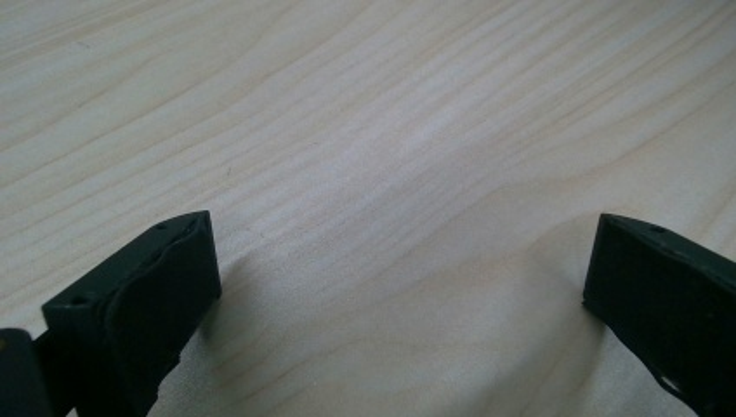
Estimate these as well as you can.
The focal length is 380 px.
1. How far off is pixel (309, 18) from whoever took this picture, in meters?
0.140
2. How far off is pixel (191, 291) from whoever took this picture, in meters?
0.075
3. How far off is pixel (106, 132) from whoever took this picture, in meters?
0.119
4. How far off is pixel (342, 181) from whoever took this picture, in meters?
0.111
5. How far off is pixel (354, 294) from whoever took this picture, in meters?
0.097
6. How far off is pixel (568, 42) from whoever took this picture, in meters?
0.134
